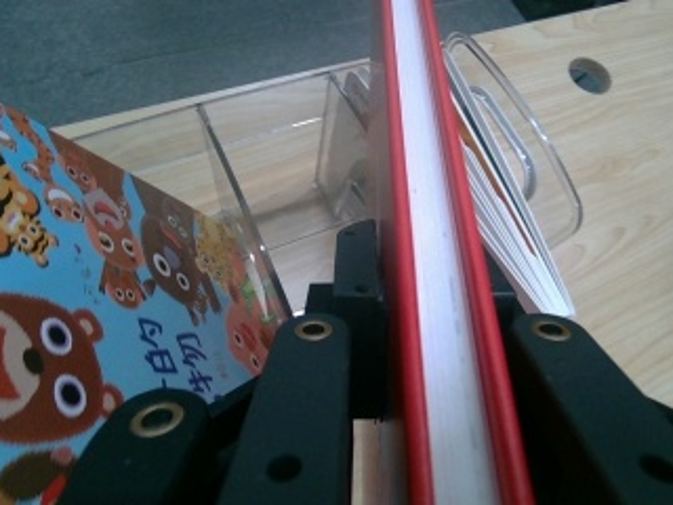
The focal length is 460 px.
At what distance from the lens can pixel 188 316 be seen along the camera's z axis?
0.718 ft

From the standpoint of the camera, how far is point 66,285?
0.153m

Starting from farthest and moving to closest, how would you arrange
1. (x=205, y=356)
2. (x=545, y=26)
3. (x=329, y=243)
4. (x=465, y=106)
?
(x=545, y=26) > (x=329, y=243) > (x=465, y=106) > (x=205, y=356)

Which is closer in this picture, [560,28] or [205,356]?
[205,356]

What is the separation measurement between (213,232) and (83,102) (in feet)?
3.687

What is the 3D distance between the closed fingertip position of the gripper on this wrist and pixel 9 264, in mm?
112

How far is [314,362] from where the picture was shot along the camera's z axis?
67 millimetres

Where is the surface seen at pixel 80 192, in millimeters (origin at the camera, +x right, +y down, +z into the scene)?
(-101, -24, 185)

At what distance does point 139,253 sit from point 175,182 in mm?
178

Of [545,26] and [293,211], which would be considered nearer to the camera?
[293,211]

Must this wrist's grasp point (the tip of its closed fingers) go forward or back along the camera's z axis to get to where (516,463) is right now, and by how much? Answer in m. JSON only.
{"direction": "back", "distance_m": 0.052}

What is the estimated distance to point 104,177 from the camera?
0.683ft

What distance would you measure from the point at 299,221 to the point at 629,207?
310mm

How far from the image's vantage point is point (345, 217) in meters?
0.367

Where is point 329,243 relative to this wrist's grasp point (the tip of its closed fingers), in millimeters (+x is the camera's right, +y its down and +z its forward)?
(-20, -10, 255)

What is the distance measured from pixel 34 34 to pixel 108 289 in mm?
1444

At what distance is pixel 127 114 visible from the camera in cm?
39.2

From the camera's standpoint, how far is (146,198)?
23.7 centimetres

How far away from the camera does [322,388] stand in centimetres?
6.1

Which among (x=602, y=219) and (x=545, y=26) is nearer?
(x=602, y=219)

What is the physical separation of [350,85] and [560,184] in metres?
0.130

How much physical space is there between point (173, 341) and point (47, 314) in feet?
0.206

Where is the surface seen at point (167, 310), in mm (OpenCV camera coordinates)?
(-74, 25, 204)

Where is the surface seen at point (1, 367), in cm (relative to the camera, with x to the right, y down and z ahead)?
(-8.4, 2.9, 11.8)

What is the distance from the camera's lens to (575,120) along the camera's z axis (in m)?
0.448

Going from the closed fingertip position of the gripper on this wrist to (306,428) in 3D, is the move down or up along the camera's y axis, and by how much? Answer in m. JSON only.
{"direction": "down", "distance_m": 0.019}

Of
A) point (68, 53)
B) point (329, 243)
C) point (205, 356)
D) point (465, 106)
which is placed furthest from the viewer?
point (68, 53)
